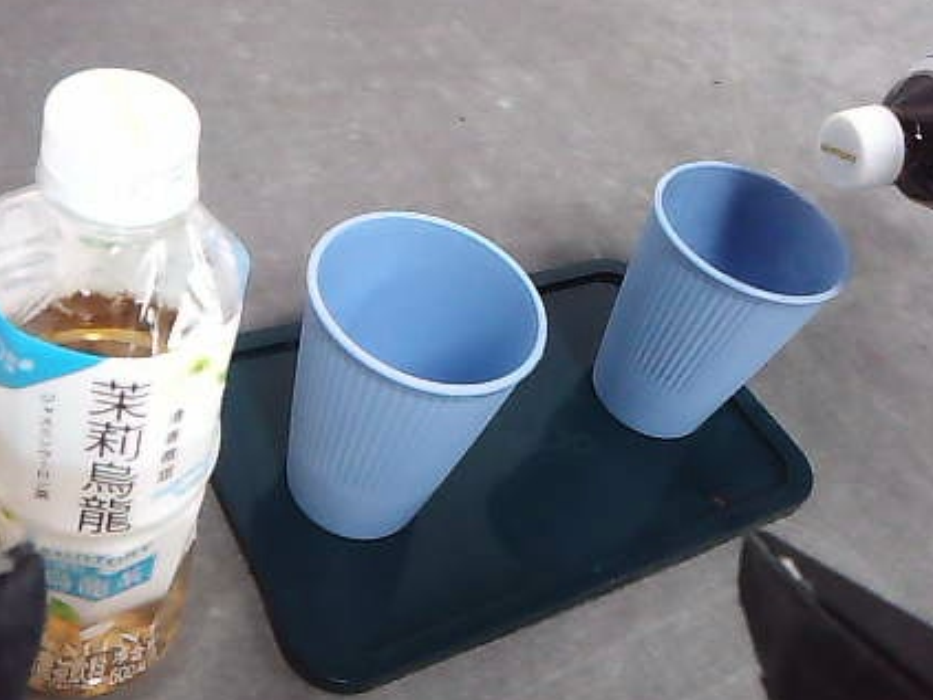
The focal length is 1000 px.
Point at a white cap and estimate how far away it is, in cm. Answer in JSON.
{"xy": [118, 164], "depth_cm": 19.6}
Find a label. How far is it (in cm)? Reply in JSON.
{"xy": [93, 447], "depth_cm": 22.9}
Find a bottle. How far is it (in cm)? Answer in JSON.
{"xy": [102, 281], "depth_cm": 21.1}
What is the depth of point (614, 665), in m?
0.39
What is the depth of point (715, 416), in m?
0.49
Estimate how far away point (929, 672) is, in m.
0.09
